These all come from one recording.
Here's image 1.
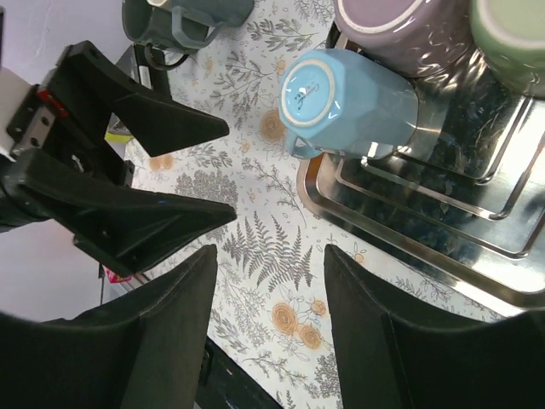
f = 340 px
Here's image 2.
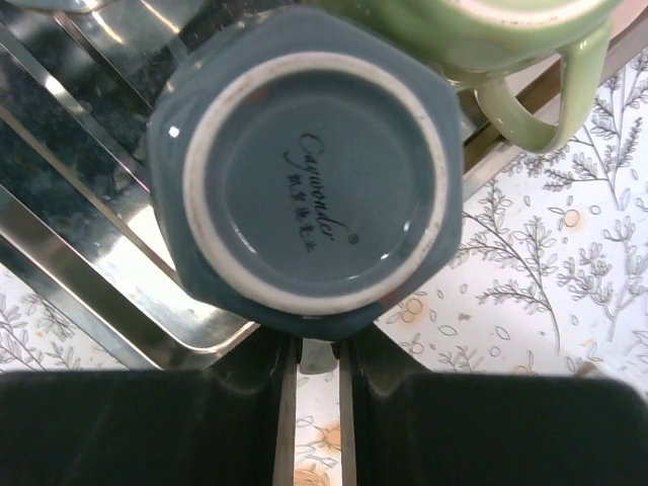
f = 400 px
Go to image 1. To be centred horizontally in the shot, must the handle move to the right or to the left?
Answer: Right.
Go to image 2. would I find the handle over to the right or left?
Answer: Right.
